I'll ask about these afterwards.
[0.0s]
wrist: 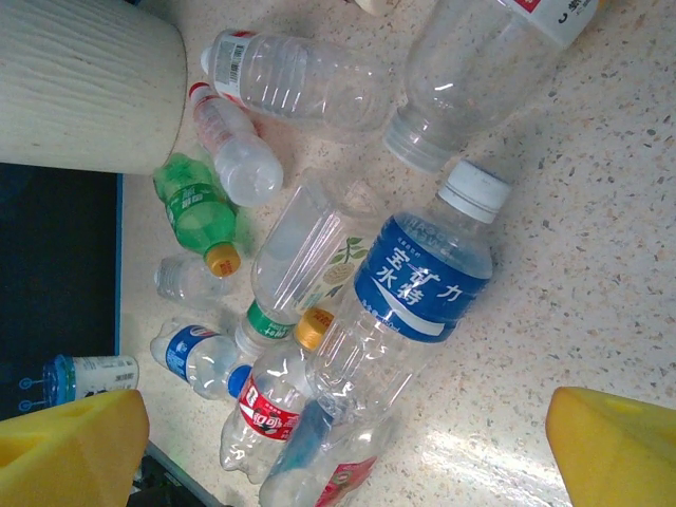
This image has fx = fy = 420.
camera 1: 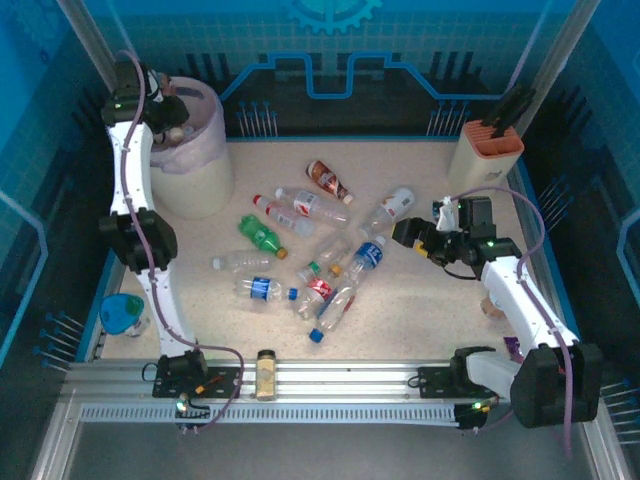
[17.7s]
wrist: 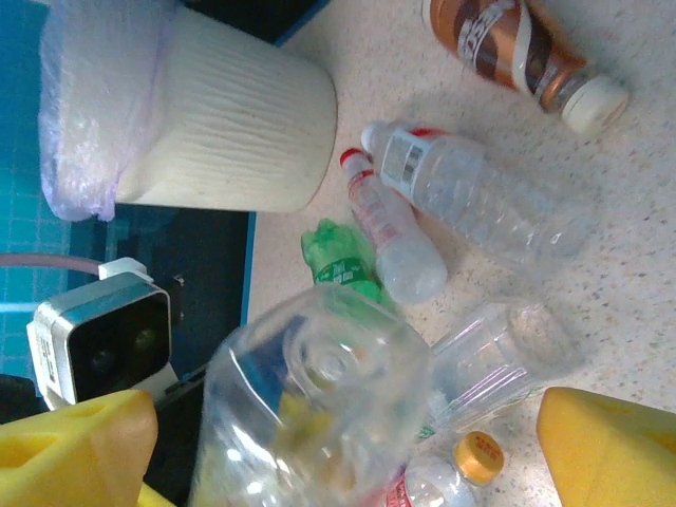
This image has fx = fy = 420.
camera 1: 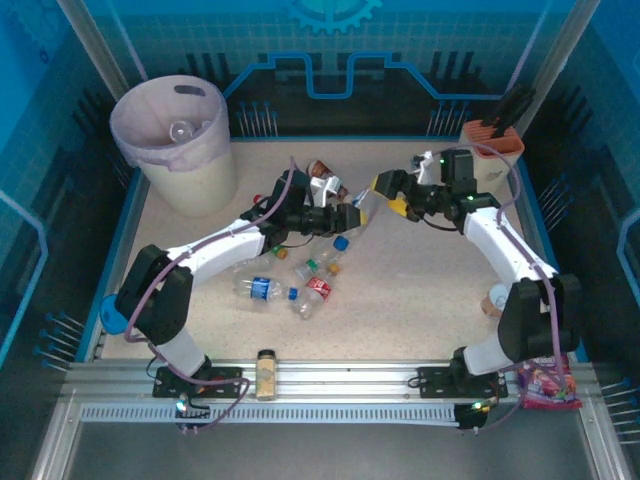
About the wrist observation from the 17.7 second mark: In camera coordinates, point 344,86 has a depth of 52.6 cm.
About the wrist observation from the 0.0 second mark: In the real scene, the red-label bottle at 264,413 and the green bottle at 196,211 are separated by 20.6 cm, point to point.
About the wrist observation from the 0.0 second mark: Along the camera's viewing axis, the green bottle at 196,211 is 39.9 cm out.
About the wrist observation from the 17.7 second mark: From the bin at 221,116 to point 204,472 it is 40.8 cm.
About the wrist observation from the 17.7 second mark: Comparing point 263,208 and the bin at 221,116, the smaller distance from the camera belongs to the bin at 221,116.
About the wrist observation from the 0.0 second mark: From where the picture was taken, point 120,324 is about 72.0 cm away.
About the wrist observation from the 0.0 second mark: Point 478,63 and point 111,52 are 44.9 cm apart.
